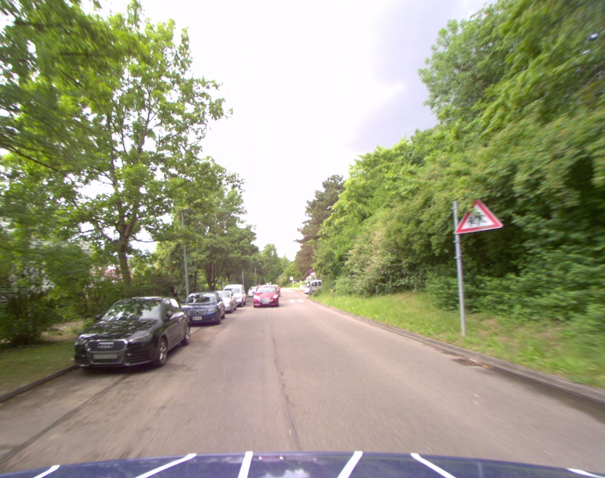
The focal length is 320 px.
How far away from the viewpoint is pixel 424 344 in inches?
330

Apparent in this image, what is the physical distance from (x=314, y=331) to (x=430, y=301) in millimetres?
4481

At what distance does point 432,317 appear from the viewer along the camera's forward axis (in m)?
10.7

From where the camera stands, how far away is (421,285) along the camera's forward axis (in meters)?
14.3

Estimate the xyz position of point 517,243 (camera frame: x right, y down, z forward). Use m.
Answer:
(4.72, 0.18, 8.24)

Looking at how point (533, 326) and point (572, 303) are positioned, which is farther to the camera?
point (533, 326)

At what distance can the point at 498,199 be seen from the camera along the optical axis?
8.01 meters

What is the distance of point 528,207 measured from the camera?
6.76m

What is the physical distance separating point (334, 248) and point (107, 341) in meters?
20.6

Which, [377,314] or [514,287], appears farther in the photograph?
[377,314]

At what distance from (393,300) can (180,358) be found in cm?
1081

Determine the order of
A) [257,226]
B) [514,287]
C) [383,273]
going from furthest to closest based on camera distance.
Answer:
1. [257,226]
2. [383,273]
3. [514,287]

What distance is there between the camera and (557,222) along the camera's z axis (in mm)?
6381

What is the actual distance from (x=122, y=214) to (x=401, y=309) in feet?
35.3

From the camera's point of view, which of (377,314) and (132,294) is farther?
(377,314)

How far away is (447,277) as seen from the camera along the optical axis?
1073 centimetres

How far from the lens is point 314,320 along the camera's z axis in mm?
14707

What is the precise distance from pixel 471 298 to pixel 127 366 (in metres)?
9.03

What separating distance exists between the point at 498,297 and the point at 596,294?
1.98 meters

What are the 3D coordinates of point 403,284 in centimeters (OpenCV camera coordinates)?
(452, 215, 1573)

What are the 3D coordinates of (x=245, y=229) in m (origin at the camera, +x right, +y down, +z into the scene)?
(-5.83, -0.90, 32.37)

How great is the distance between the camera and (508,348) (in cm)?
687

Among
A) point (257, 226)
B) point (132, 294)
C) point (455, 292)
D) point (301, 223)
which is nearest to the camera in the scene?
point (455, 292)
